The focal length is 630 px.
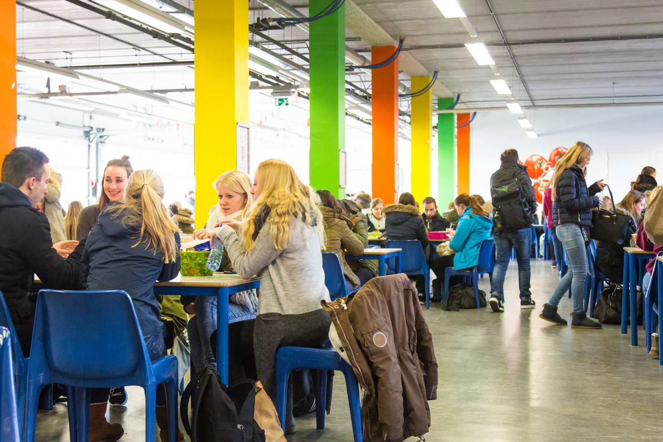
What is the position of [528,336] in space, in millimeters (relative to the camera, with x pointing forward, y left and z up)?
(5150, -1605, -939)

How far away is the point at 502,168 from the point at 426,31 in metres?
4.77

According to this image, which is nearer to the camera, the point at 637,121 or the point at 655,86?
the point at 655,86

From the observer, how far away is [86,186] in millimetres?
18307

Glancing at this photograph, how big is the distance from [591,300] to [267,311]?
4413 mm

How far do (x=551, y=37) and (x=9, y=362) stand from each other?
1109cm

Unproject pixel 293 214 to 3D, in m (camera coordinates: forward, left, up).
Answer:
(2.72, 0.16, 0.03)

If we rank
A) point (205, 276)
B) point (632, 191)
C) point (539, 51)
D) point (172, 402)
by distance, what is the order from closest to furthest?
point (172, 402)
point (205, 276)
point (632, 191)
point (539, 51)

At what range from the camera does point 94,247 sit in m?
2.61

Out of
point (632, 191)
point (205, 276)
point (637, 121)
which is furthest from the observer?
point (637, 121)

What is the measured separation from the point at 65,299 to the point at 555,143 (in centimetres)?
1809

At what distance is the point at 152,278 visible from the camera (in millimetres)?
2609

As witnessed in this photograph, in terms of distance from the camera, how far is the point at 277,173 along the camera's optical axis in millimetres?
2780

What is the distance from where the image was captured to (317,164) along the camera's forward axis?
27.3 feet

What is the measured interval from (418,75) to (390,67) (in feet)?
9.64

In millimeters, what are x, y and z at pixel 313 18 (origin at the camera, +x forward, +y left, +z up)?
(7889, 223, 2531)

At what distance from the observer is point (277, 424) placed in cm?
256

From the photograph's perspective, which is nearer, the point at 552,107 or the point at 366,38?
the point at 366,38

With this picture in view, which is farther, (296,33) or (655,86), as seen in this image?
(655,86)

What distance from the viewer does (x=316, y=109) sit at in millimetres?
8352

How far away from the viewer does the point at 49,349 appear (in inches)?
91.9

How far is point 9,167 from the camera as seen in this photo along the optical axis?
2860 millimetres

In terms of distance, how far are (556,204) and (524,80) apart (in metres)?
9.82
